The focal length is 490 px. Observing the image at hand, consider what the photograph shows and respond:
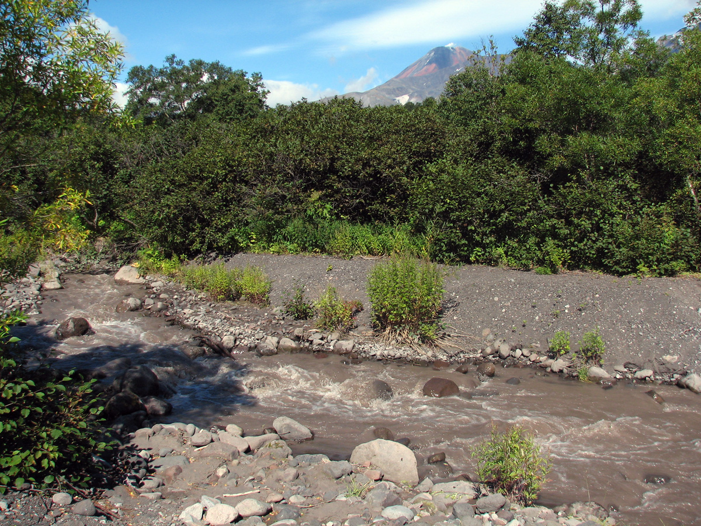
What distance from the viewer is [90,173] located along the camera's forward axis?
53.3 ft

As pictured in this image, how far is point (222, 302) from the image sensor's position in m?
11.7

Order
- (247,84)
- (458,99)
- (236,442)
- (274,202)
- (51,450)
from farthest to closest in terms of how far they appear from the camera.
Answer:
(247,84) → (458,99) → (274,202) → (236,442) → (51,450)

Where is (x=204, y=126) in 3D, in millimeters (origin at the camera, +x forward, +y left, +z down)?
(18625, 5508, -5155)

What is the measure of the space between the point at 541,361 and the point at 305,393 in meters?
4.08

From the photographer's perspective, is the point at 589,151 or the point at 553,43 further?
the point at 553,43

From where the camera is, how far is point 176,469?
516 centimetres

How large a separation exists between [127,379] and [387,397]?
3.87 metres

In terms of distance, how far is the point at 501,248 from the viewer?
11039 mm

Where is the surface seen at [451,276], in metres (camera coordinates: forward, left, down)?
(10.70, -2.19, 0.29)

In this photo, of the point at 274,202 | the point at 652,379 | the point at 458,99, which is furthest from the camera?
the point at 458,99

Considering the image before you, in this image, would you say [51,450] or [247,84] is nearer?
[51,450]

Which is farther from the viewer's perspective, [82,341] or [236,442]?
[82,341]

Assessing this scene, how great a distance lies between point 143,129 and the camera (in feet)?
64.8

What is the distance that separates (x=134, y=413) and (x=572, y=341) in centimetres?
708

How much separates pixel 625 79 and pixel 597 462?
36.2ft

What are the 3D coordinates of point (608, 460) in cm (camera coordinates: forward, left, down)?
(580, -304, 232)

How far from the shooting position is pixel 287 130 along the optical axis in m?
14.7

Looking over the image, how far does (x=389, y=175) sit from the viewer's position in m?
12.6

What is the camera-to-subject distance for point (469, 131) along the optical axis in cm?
1384

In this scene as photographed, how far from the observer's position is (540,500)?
5.02 metres

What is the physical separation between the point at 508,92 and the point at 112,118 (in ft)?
34.0

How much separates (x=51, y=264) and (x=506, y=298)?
1249 cm
